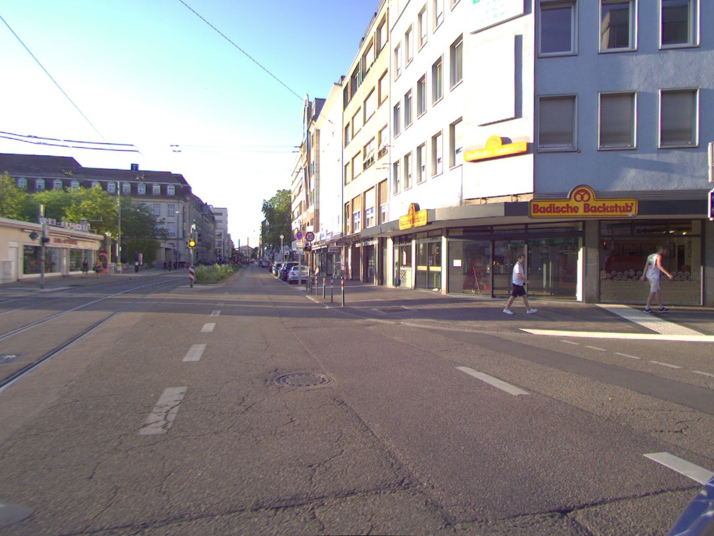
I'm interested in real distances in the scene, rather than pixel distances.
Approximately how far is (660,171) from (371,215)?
1873 cm

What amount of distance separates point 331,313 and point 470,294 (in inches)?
250

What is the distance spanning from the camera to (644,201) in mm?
12413

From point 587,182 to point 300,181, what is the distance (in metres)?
56.4

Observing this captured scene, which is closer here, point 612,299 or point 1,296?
point 612,299

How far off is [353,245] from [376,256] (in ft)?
23.2

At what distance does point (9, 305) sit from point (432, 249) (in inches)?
717

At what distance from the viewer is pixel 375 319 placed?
12016mm

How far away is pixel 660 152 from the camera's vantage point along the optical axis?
1384 centimetres

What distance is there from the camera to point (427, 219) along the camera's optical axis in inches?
612

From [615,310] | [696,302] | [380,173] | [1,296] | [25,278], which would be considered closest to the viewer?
[615,310]

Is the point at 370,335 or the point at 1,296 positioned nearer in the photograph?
the point at 370,335

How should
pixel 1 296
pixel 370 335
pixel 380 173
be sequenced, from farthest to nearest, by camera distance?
pixel 380 173, pixel 1 296, pixel 370 335

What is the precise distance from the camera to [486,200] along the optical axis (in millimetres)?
15703

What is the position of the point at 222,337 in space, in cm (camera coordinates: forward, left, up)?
(884, 267, -133)

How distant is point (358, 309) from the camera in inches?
564

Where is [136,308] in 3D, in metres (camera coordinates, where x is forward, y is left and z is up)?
(13.97, 6.87, -1.23)

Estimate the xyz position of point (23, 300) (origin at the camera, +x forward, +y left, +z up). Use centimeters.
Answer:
(1692, 1256, -117)

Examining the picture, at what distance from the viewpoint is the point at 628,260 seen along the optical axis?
61.3 feet

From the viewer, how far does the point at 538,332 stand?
9869 mm

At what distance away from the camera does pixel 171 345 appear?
797 centimetres

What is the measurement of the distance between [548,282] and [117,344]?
16.9m

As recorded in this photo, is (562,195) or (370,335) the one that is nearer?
(370,335)
